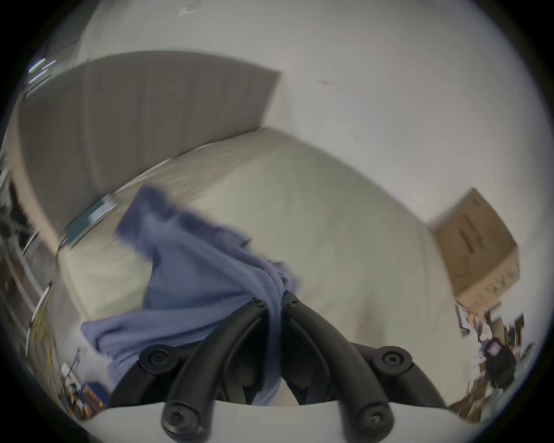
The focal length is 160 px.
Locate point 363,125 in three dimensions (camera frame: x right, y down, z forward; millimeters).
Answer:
(499, -560, 758)

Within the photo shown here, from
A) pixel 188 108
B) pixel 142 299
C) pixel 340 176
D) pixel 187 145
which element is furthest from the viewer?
pixel 340 176

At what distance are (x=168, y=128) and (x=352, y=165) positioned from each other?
985 millimetres

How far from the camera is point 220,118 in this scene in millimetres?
545

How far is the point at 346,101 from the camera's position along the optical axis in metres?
0.713

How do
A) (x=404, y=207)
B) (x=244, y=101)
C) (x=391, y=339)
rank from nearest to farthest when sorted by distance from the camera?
(x=391, y=339) → (x=244, y=101) → (x=404, y=207)

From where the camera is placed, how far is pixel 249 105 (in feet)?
2.157

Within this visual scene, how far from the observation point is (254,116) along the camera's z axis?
0.765m

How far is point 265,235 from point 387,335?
39.7cm

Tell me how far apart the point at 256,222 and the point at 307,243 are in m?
0.132

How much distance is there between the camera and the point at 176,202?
1.141ft

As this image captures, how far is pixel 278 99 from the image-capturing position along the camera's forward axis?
0.843m

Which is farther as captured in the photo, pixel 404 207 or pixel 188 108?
pixel 404 207

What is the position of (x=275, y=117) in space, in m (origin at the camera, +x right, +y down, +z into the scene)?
(-0.013, -0.680, 0.930)

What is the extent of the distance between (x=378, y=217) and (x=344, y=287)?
439 mm

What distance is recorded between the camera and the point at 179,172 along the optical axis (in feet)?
1.384

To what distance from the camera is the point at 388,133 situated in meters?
0.716

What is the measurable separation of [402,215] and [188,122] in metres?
1.097

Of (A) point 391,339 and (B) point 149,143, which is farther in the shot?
(B) point 149,143

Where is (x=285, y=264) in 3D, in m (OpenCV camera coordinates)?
(0.017, 0.089, 0.335)

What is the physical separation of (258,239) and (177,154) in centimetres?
41.8

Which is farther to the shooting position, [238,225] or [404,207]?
[404,207]

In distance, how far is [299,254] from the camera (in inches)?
14.38
